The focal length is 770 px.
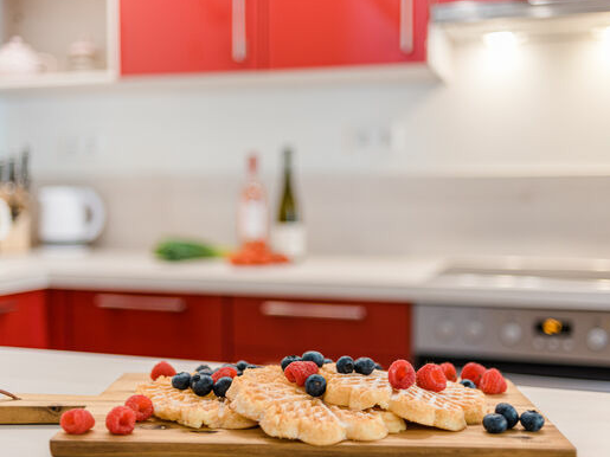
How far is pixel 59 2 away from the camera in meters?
3.10

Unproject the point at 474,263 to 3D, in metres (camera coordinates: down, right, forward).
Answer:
(0.12, 0.58, 2.64)

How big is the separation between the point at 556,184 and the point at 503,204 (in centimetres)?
18

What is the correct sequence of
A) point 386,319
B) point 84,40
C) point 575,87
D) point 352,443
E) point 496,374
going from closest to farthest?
point 352,443
point 496,374
point 386,319
point 575,87
point 84,40

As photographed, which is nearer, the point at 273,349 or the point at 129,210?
the point at 273,349

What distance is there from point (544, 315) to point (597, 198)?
72cm

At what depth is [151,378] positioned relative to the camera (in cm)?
100

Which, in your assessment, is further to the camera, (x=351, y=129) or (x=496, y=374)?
(x=351, y=129)

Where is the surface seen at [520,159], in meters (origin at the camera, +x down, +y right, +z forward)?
(-0.24, 0.73, 2.64)

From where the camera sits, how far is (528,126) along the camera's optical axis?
2.63m

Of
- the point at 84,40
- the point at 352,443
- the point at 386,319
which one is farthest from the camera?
the point at 84,40

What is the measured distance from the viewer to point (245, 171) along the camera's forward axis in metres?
2.93

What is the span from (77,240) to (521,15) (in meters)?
1.75

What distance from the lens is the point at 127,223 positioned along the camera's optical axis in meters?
3.07

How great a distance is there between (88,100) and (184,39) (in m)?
0.70

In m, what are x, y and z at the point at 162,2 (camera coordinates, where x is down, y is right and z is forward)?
(-0.76, -0.48, 2.60)

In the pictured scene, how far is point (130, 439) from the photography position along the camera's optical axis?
77cm

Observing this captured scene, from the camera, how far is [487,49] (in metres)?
2.66

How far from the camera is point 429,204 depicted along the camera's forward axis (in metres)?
2.73

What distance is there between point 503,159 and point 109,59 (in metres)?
1.42

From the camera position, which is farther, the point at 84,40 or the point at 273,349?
the point at 84,40

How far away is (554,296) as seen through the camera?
6.52 ft

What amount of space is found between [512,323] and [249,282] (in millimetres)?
738
